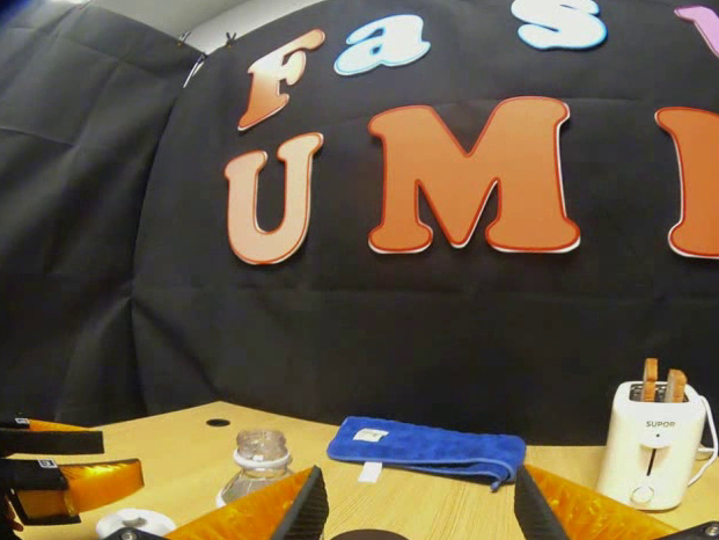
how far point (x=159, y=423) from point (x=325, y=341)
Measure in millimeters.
400

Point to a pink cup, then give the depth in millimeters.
Can't see any pink cup

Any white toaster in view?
Yes

